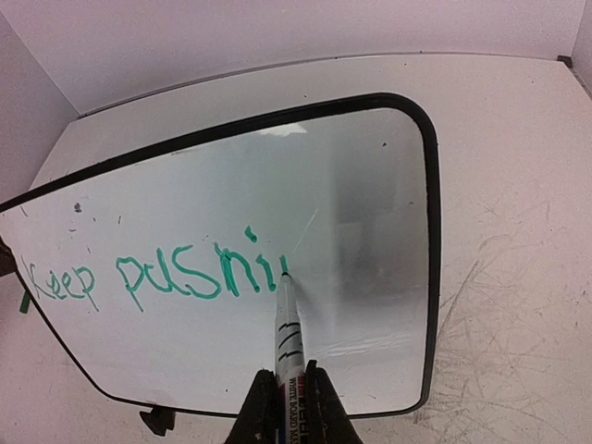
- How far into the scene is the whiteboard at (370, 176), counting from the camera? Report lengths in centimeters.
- It's roughly 12.6 cm from the lens.
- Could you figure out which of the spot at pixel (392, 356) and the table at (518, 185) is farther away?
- The table at (518, 185), by depth.
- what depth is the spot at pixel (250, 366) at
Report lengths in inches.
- Somewhere near 7.3 in.
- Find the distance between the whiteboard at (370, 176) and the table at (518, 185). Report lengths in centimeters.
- It's about 26.9 cm.
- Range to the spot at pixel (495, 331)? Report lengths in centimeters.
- I'd say 22.2 cm.
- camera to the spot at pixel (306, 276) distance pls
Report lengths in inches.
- Somewhere near 5.9 in.
